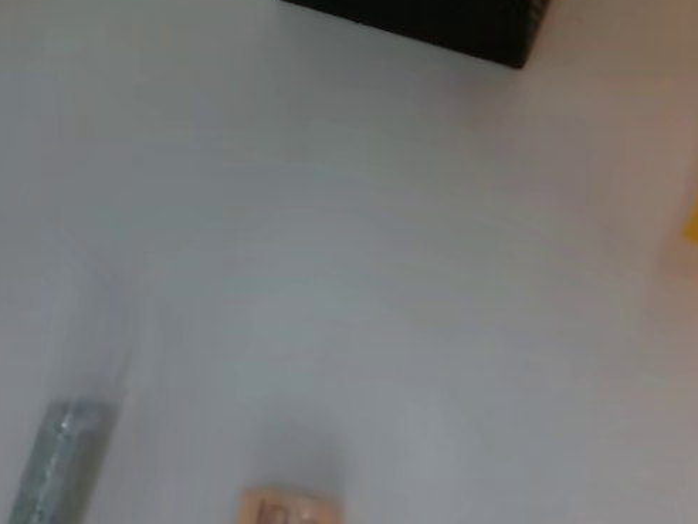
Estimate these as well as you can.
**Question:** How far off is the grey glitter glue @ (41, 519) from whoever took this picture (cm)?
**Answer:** 19.0 cm

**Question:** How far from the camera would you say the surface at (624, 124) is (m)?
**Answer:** 0.212 m

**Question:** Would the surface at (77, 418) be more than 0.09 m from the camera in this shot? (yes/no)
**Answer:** yes

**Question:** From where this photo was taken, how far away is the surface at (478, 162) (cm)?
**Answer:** 21.4 cm

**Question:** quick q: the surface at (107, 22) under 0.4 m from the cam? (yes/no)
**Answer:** yes

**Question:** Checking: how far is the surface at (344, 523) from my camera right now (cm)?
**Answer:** 19.3 cm

